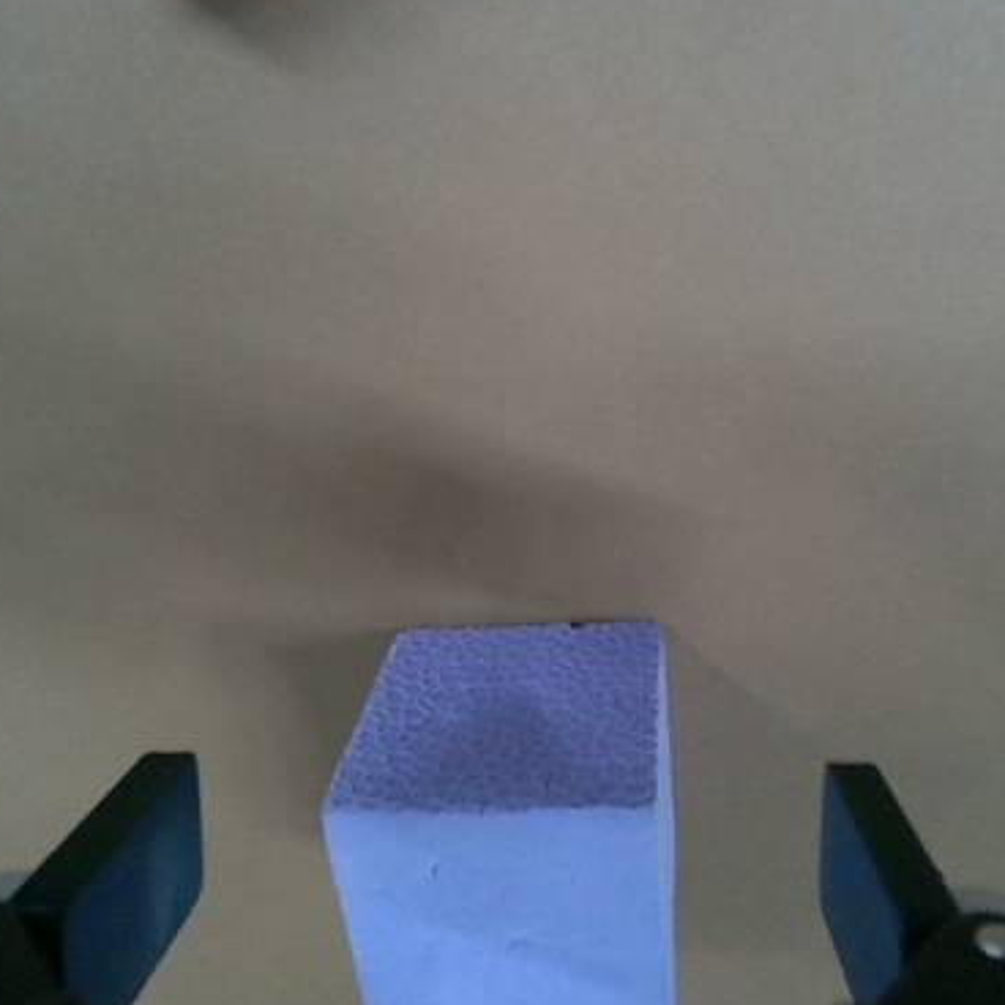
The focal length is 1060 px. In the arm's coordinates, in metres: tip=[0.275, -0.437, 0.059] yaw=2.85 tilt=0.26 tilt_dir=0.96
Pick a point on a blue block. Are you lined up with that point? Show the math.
Blue block: at (501, 798)
Spot straight below the gripper: (519, 786)
Offset right in the image ≈ -0.003 m
Offset up in the image ≈ 0.000 m
Image right, in the arm's axes = (cos(yaw), sin(yaw)) = (cos(2.85), sin(2.85)) = (-0.958, 0.287)
Image up, in the arm's axes = (-sin(yaw), cos(yaw)) = (-0.287, -0.958)
Move = offset right * image right + offset up * image up = -0.003 * (-0.958, 0.287) + 0.000 * (-0.287, -0.958) = (0.003, -0.001) m
Goal = tip + move = (0.275, -0.437) + (0.003, -0.001) = (0.278, -0.438) m
Distance to move = sqrt(0.003^2 + (-0.001)^2) = 0.003 m
Lined up (within 0.02 m)? 0.003 < 0.02, so yes
